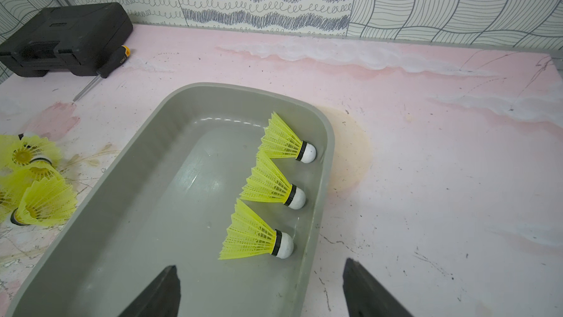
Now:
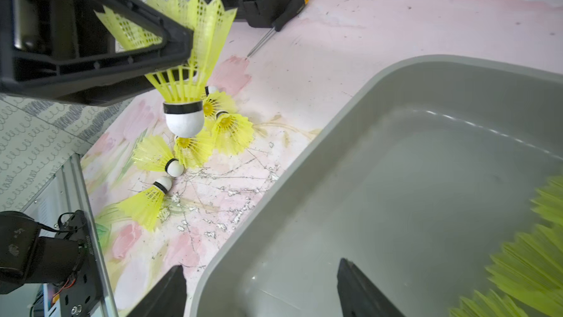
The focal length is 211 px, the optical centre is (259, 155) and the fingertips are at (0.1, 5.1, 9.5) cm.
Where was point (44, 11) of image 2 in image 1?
out of view
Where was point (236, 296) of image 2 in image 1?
[69, 313]
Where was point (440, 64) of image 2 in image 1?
[200, 87]
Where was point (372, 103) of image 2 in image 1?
[169, 117]
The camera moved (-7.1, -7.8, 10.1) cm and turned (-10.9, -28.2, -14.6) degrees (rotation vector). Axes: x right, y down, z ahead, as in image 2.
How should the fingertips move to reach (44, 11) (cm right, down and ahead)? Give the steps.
Same point in image 1: out of view, so can't triangulate
Depth by eye ≈ 9.8 cm
Right of the camera ≈ -10.1 cm
Down from the camera ≈ -6.3 cm
From the fingertips = (right, down, depth) − fingertips = (-10.1, -6.3, 9.8) − (0.1, 5.1, 9.5) = (-10.2, -11.4, 0.3) cm
Would closing now pinch that exact spot? no
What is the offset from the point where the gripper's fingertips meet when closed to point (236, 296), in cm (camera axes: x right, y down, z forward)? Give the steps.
Same point in image 1: (69, 313)
Lens distortion: small
Corrected for the turn = (69, 313) rotated by (10.9, 28.2, 14.6) degrees = (197, 204)
Shift in y = 204 − 296 = -92 px
Pixels from centre = 204 − 155 = 49 px
Depth = (focal length × move down − pixels from centre × move ahead) / shift = (211 × (-7.8) − 49 × 10.1) / (-92) = (-1645.8 − 494.9) / (-92) = -2140.7 / (-92) = 23.3 cm
Right of the camera ≈ -2.6 cm
Down from the camera ≈ 14.5 cm
From the fingertips = (right, down, depth) − fingertips = (-2.6, 14.5, 23.3) − (0.1, 5.1, 9.5) = (-2.7, 9.4, 13.8) cm
Would closing now pinch that exact spot? no
